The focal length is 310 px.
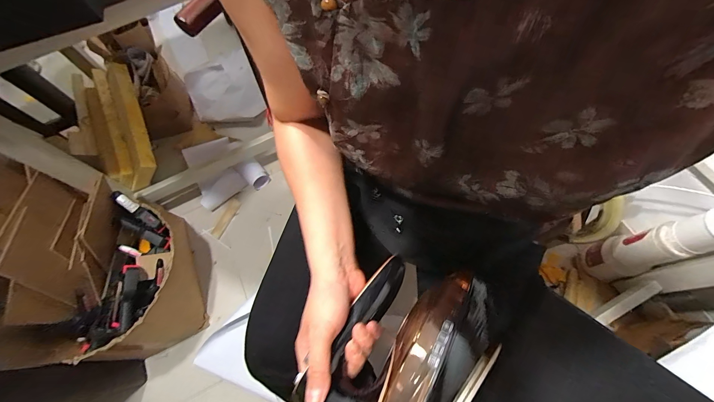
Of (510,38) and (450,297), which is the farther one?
(450,297)

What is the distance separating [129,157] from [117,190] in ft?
0.565

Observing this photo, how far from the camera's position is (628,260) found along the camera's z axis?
32.72 inches

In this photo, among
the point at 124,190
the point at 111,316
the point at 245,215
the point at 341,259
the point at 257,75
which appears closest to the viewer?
the point at 341,259

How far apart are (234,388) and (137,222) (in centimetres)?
56.1

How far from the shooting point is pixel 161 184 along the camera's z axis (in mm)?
1017

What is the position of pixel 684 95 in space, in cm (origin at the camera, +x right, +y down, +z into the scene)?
(14.7, -4.7, 13.9)

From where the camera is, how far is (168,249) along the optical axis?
877 millimetres

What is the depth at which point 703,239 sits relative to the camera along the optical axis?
652 millimetres

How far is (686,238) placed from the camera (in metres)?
0.677

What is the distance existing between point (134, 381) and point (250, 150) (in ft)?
2.619

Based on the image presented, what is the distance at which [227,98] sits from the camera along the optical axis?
1.360m

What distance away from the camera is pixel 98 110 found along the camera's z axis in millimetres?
1064

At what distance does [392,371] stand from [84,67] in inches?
54.09

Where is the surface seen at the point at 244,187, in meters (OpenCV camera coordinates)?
(-0.424, -0.049, 1.163)

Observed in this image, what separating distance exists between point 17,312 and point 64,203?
11.08 inches

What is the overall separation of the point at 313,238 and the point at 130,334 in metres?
0.721

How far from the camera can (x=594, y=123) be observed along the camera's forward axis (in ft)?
0.588

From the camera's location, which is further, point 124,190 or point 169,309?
point 124,190

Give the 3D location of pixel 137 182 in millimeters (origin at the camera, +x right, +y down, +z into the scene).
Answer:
(-710, -59, 1000)

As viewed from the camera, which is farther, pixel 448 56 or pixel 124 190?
pixel 124 190

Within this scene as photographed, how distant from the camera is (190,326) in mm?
963

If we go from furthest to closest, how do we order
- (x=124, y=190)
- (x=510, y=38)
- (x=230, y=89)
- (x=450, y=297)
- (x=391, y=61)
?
(x=230, y=89) > (x=124, y=190) > (x=450, y=297) > (x=391, y=61) > (x=510, y=38)
